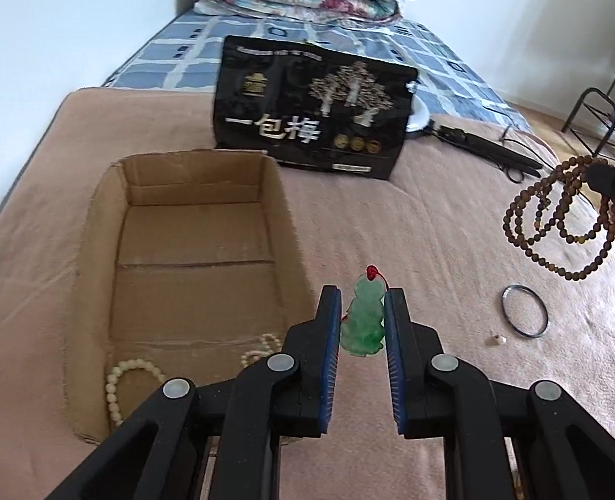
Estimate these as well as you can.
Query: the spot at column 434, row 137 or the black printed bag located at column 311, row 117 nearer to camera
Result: the black printed bag located at column 311, row 117
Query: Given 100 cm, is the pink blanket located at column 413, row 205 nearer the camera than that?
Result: yep
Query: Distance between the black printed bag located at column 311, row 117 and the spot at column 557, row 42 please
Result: roughly 200.8 cm
